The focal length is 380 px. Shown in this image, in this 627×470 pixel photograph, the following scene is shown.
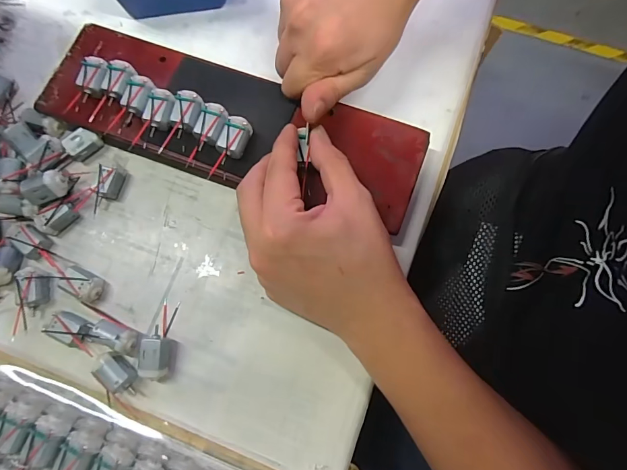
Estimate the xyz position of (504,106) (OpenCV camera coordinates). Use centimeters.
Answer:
(62.0, -41.6, 126.9)

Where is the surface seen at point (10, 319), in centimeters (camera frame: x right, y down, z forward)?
(-22.3, 6.2, 27.3)

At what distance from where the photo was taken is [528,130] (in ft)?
4.13

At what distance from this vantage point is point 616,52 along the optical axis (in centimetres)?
124.6

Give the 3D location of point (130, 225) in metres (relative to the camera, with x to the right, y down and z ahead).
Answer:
(-0.142, -0.007, 0.291)

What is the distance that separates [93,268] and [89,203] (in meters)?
0.05

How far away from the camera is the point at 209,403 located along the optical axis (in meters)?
0.26

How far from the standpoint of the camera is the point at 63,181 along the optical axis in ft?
0.90

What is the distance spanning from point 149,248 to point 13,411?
0.421 feet

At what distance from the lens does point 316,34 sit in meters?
0.24

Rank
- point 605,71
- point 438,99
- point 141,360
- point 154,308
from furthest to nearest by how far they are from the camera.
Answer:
1. point 605,71
2. point 438,99
3. point 154,308
4. point 141,360

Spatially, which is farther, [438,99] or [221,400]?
[438,99]

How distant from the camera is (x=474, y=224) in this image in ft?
1.17

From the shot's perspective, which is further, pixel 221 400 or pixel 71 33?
pixel 71 33

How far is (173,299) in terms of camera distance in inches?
10.92

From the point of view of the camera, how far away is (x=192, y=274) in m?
0.28

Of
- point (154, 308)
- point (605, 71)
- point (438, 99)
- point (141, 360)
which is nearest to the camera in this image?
point (141, 360)

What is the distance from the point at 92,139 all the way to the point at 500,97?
1.30 m

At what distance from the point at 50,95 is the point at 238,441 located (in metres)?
0.29

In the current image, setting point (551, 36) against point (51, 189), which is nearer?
point (51, 189)

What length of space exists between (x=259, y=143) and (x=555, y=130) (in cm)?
128.7

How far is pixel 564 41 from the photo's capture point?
126.1 centimetres
